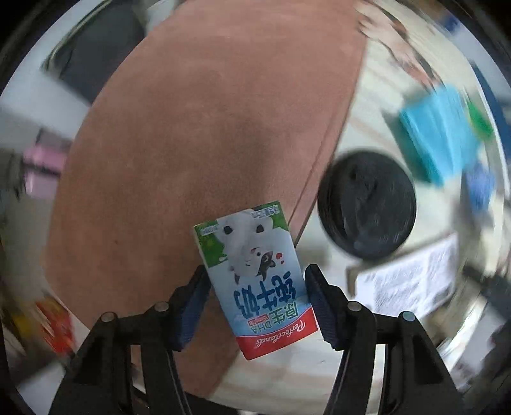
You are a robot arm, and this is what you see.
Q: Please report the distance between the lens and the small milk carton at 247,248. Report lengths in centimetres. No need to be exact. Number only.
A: 11
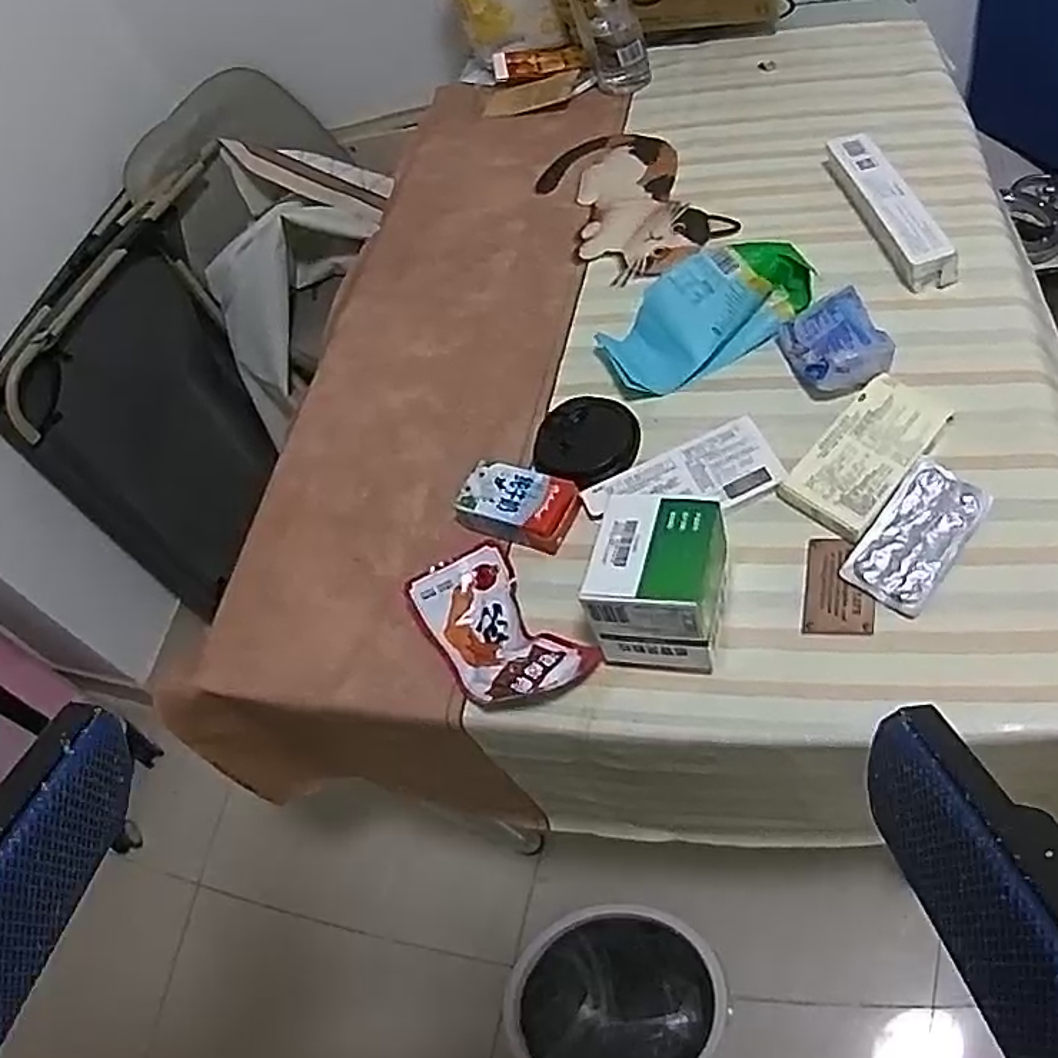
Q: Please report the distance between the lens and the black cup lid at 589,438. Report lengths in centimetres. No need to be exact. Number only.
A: 71
